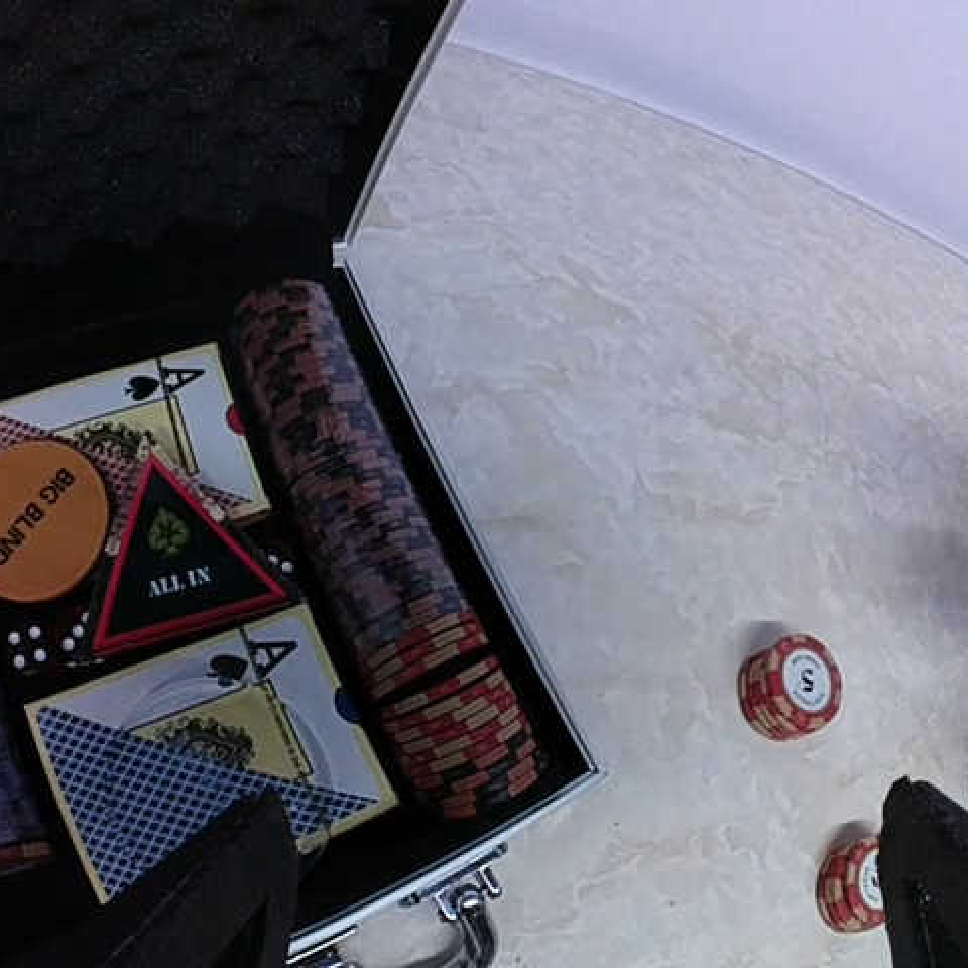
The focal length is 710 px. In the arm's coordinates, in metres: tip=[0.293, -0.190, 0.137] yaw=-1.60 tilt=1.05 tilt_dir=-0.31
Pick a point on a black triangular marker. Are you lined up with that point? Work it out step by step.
Black triangular marker: at (180, 575)
Going straight down, the gripper lands at: (422, 848)
Offset right in the image: about -0.076 m
Offset up in the image: about 0.068 m
Image right, in the arm's axes = (cos(yaw), sin(yaw)) = (cos(-1.60), sin(-1.60)) = (-0.029, -1.000)
Image up, in the arm's axes = (-sin(yaw), cos(yaw)) = (1.000, -0.029)
Move = offset right * image right + offset up * image up = -0.076 * (-0.029, -1.000) + 0.068 * (1.000, -0.029) = (0.070, 0.074) m
New position = tip + move = (0.293, -0.190) + (0.070, 0.074) = (0.363, -0.116) m
Distance to move = sqrt(0.070^2 + 0.074^2) = 0.102 m
Lined up (within 0.02 m)? 0.102 >= 0.02, so no
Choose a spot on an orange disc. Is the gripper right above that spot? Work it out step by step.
Orange disc: at (37, 509)
Going straight down, the gripper lands at: (422, 848)
Offset right in the image: about -0.122 m
Offset up in the image: about 0.075 m
Image right, in the arm's axes = (cos(yaw), sin(yaw)) = (cos(-1.60), sin(-1.60)) = (-0.029, -1.000)
Image up, in the arm's axes = (-sin(yaw), cos(yaw)) = (1.000, -0.029)
Move = offset right * image right + offset up * image up = -0.122 * (-0.029, -1.000) + 0.075 * (1.000, -0.029) = (0.079, 0.120) m
New position = tip + move = (0.293, -0.190) + (0.079, 0.120) = (0.372, -0.070) m
Distance to move = sqrt(0.079^2 + 0.120^2) = 0.144 m
Lined up (within 0.02 m)? 0.144 >= 0.02, so no
